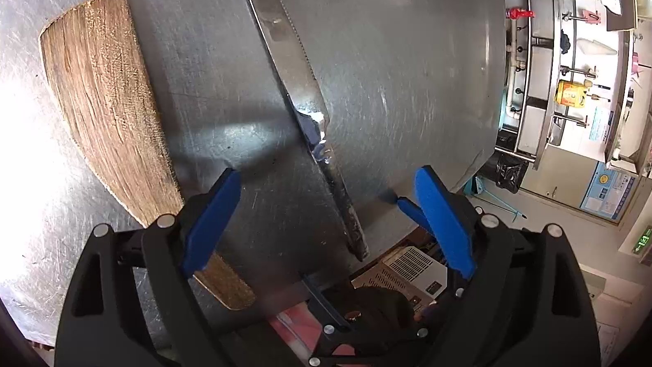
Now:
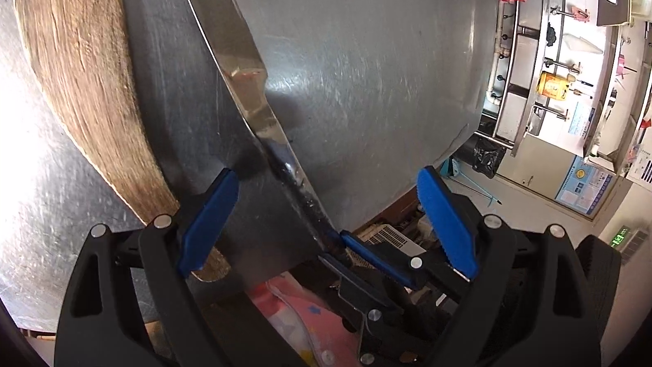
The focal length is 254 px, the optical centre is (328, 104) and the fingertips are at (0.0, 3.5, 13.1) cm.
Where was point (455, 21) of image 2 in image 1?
[467, 40]
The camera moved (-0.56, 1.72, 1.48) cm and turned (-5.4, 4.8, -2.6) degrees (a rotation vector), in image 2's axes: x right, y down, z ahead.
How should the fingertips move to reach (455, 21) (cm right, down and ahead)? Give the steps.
Match in image 1: (467, 40)
Lens distortion: too large to triangulate
Depth ≈ 21.3 cm
Right of the camera ≈ 12.2 cm
Down from the camera ≈ -8.1 cm
Offset = (right, down, depth) − fingertips = (12.2, -8.1, 21.3) − (0.0, 3.5, 13.1) = (12.2, -11.6, 8.2) cm
Would the fingertips close on that exact spot? no
